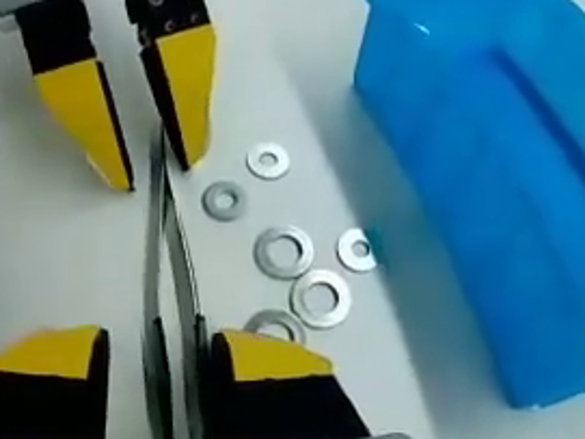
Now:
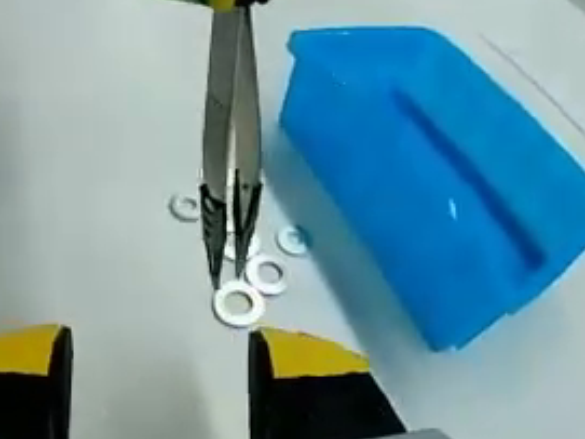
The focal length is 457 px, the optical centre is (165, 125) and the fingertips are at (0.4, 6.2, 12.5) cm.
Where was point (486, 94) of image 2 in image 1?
out of view
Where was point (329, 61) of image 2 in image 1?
[411, 8]
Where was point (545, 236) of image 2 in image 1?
out of view
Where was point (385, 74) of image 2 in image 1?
[481, 25]
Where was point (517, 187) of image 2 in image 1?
out of view
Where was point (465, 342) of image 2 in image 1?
[551, 402]
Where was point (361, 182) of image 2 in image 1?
[446, 167]
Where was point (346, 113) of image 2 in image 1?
[431, 75]
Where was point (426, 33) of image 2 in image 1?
out of view
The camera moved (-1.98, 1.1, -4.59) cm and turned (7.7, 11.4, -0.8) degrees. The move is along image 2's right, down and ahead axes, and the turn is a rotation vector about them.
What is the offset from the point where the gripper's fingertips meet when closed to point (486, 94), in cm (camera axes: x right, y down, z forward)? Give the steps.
In image 1: out of view, so can't triangulate
Depth: about 22.0 cm
Right of the camera: about 18.9 cm
Down from the camera: about -1.8 cm
Offset = (right, down, depth) - fingertips = (18.9, -1.8, 22.0) - (0.4, 6.2, 12.5) = (18.5, -8.0, 9.5) cm
Between the fingers? no
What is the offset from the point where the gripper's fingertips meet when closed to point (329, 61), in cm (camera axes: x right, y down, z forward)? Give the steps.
In image 1: (411, 8)
Lens distortion: too large to triangulate
Depth: about 23.8 cm
Right of the camera: about 9.0 cm
Down from the camera: about -3.5 cm
Offset = (right, down, depth) - fingertips = (9.0, -3.5, 23.8) - (0.4, 6.2, 12.5) = (8.6, -9.7, 11.3) cm
Between the fingers? no
